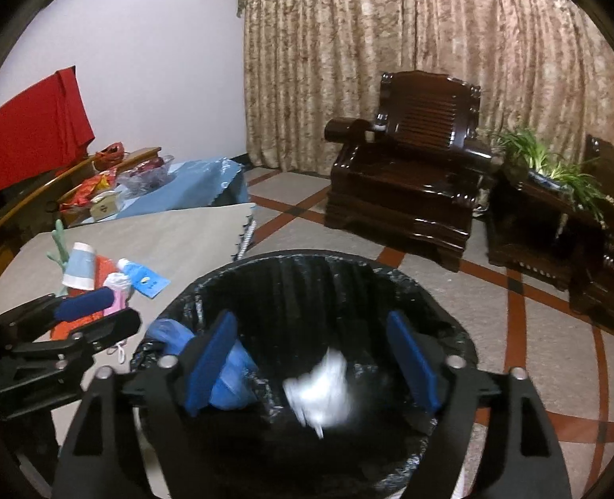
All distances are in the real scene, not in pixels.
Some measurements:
The spot at x=505, y=272 and the spot at x=482, y=170: distance? Answer: Looks like 24.1 inches.
Depth ordering question: the spot at x=244, y=119 in front of the spot at x=448, y=294 relative to the camera? Write 1 for yes and 0 for no. Answer: 0
Please report the distance between the lens and the spot at x=160, y=259. Answer: Close to 16.2 inches.
For this image, is the spot at x=294, y=147 less than 40 inches away from the camera? Write 1 for yes and 0 for no. Answer: 0
What's the distance to the spot at x=427, y=232 from the camera position? Answer: It's 41.5 inches away.
